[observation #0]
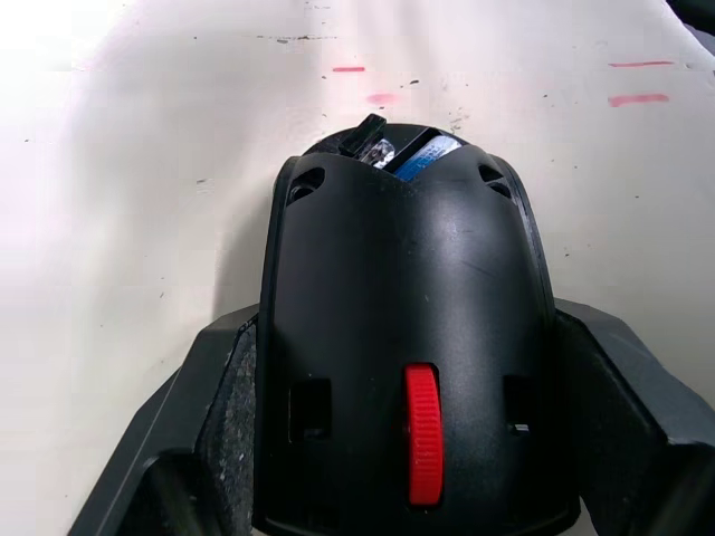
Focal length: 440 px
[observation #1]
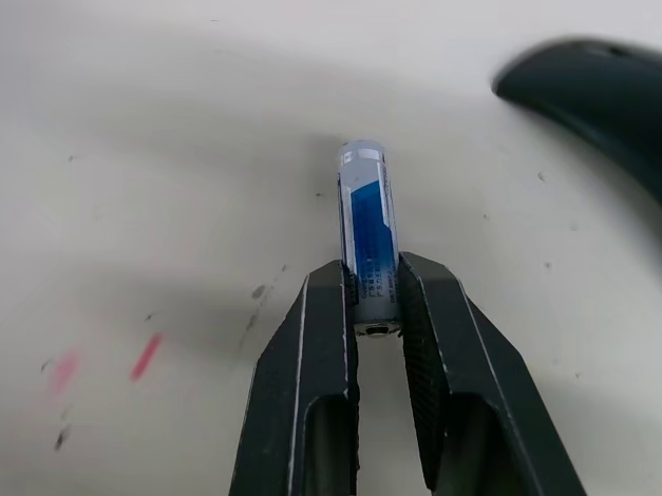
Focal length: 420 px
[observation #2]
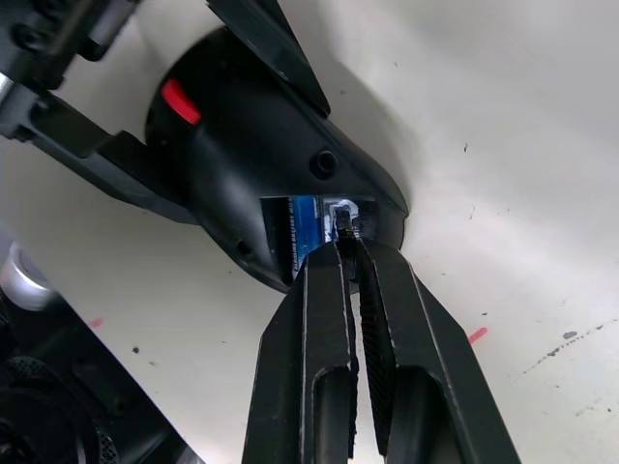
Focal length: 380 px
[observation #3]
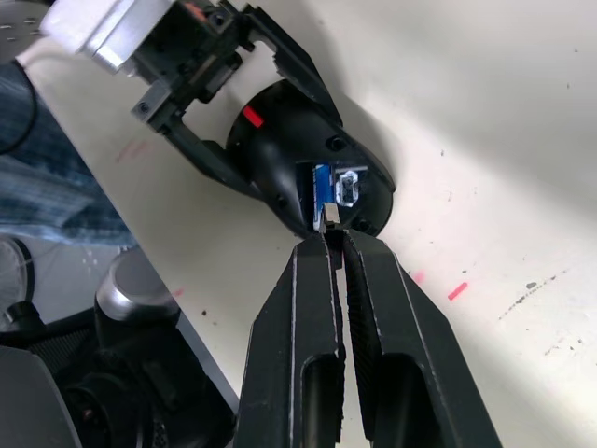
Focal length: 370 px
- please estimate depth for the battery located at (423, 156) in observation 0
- Around 10.7 cm.
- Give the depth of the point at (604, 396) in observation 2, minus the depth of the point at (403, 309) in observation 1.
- 5.4 cm.
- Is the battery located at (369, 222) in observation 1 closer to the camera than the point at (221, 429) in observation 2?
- Yes.
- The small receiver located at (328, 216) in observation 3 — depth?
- Around 11.1 cm.
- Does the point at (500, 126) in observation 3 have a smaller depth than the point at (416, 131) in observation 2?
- No.
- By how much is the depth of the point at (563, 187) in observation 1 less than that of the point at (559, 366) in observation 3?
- 2.6 cm.
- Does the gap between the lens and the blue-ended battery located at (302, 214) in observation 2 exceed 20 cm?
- No.
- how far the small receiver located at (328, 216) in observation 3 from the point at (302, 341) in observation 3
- Around 5.5 cm.
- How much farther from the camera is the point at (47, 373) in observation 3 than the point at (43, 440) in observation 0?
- 15.5 cm.
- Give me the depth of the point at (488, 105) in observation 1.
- Around 15.3 cm.
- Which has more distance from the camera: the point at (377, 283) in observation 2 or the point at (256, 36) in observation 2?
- The point at (256, 36) in observation 2.
